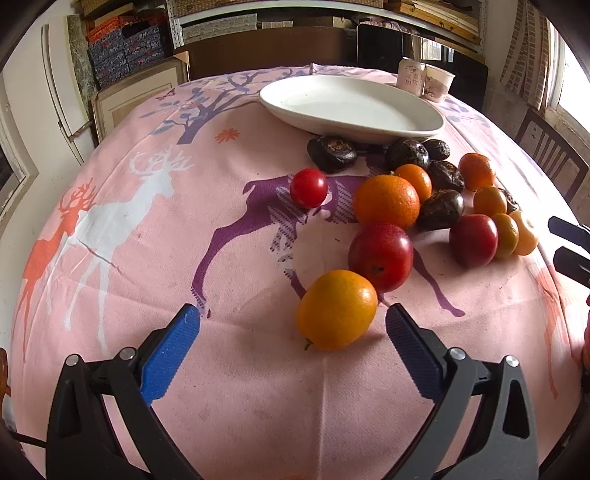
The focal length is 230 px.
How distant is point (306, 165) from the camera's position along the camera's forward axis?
206mm

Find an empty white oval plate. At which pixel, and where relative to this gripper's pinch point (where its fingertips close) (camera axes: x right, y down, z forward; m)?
[350, 107], offset (0.089, -0.238, 0.159)

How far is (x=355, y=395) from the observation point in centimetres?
9.3

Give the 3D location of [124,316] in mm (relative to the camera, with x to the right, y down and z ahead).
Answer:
(-116, 50, 119)

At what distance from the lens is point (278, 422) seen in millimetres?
87

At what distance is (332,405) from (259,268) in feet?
0.30

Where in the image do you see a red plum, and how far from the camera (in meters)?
(382, 255), 0.109 meters

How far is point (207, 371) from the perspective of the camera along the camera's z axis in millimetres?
103

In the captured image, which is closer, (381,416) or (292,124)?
(381,416)

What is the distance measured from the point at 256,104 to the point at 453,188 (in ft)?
0.98

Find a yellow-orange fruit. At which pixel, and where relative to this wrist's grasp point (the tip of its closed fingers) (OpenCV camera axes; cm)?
(337, 310), offset (2.0, -0.6, -3.6)

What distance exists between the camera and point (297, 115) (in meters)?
0.20

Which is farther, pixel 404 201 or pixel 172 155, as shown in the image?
pixel 172 155

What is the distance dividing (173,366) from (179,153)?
0.24 m

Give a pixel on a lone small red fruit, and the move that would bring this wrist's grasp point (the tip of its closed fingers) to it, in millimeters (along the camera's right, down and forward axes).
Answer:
(309, 187), offset (12, -74, 26)

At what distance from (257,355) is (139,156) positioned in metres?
0.28

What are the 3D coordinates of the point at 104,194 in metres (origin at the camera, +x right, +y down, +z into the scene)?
(-0.217, -0.056, 0.192)

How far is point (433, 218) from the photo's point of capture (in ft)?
0.44

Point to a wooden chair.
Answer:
[549,155]

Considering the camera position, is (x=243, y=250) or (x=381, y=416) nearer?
(x=381, y=416)

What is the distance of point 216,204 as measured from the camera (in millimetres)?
179

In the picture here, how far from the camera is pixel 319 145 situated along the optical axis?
18.9 cm
